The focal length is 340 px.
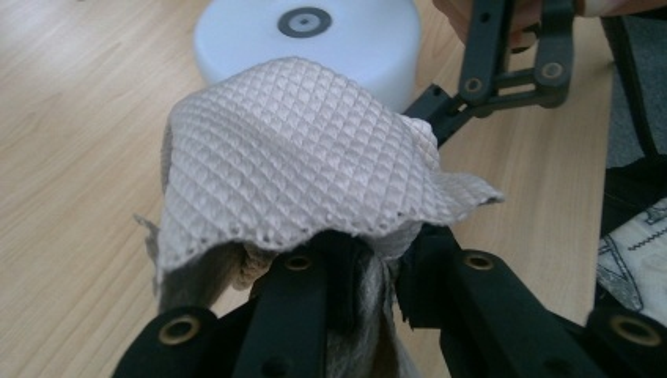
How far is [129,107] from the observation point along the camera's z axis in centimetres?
27.1

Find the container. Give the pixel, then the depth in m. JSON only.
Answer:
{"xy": [305, 38], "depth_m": 0.117}

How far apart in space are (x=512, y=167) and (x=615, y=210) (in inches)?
3.27

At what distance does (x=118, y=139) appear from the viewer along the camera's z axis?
25.4 centimetres

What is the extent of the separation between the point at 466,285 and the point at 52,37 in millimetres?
425

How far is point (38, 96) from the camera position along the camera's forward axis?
282 mm

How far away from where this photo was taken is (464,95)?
114mm

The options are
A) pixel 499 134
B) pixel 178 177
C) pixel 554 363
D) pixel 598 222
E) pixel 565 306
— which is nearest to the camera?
pixel 554 363

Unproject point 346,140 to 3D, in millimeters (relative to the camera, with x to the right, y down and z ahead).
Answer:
(3, -10, 73)

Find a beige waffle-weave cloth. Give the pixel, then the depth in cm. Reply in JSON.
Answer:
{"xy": [305, 163], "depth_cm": 7.1}

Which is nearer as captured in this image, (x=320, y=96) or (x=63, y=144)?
(x=320, y=96)

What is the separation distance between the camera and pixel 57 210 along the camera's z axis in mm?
225

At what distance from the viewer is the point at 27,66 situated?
0.303 meters

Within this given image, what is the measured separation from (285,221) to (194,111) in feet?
0.114

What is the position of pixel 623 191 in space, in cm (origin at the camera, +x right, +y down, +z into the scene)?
(21.9, 0.2, 25.4)

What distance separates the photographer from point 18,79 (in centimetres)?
29.5

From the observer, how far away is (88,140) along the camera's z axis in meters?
0.255

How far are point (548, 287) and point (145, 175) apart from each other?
0.262 m

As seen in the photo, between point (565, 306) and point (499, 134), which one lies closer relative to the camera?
point (565, 306)
